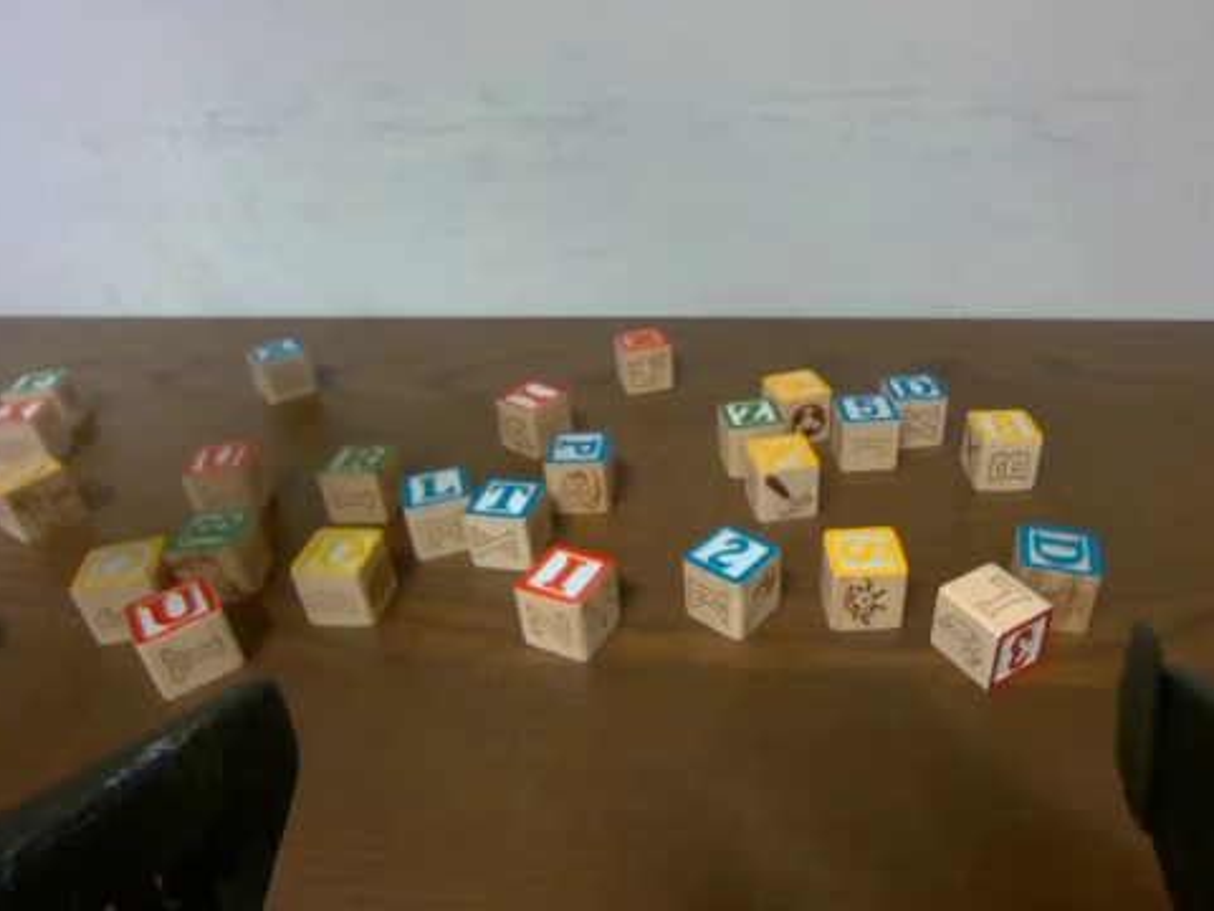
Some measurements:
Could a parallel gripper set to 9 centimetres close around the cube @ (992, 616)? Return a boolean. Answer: True
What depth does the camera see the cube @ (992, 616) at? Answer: Close to 29.6 centimetres.
